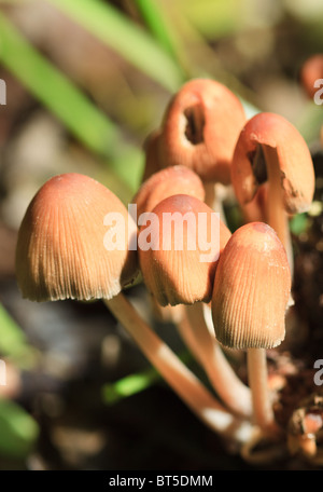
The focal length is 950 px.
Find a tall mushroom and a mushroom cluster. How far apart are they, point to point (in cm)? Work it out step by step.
Tall mushroom: pixel (98, 271), depth ≈ 20.0 cm
Mushroom cluster: pixel (187, 250), depth ≈ 19.6 cm
Offset in the image plane ≈ 1.9 cm
Depth offset = 20.0 − 19.6 = 0.4 cm
Total distance = √(offset in the image plane² + depth offset²) = √(1.9² + 0.4²) = 1.9 cm
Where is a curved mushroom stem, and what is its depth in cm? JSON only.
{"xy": [178, 373], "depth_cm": 23.7}
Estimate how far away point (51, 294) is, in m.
0.200
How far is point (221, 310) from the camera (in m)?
0.194
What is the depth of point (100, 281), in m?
0.200
